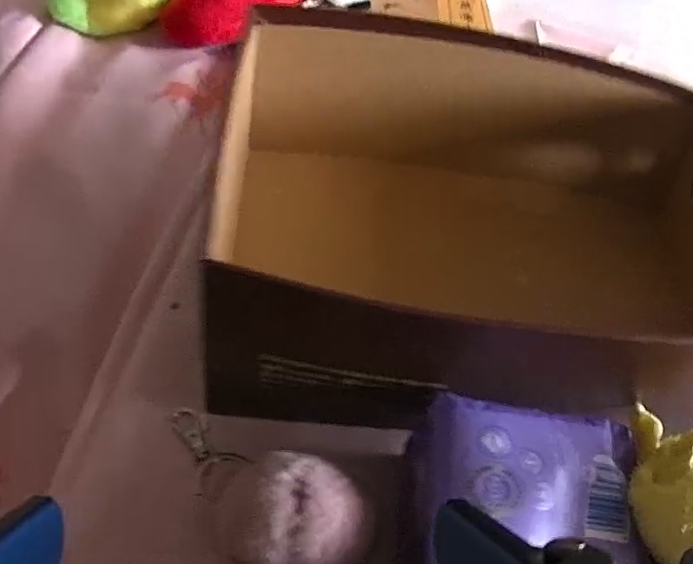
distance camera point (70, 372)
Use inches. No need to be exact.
13 in.
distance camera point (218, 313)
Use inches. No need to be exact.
9 in.
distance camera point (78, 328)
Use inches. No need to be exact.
13 in.
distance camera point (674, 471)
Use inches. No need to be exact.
9 in.
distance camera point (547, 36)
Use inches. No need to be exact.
25 in.
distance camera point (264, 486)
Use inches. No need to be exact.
9 in.
